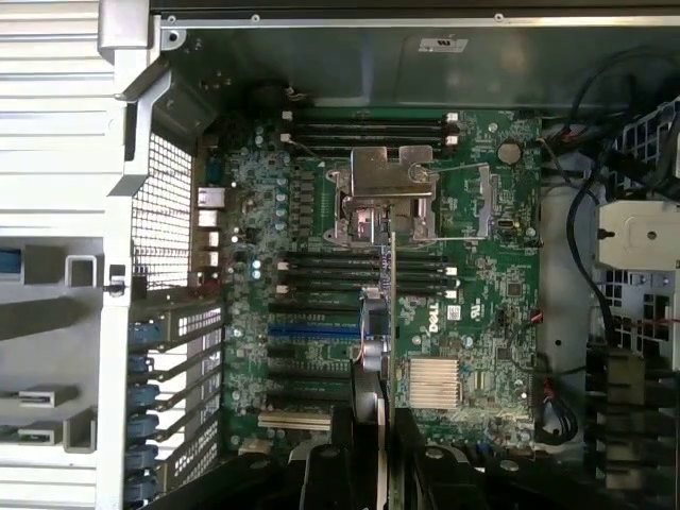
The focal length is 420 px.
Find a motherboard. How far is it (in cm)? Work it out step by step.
Position in the image: (326, 186)
Opposite edges: (220, 282), (538, 282)
Apparent size = 538 - 220 = 318 px
Actual size: about 29.1 cm
Distance from the camera = focal length * actual size / apparent size = 420 * 29.1 / 318 = 38.4 cm
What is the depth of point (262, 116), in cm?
38.9
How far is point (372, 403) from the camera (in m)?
0.13
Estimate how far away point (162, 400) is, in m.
0.29
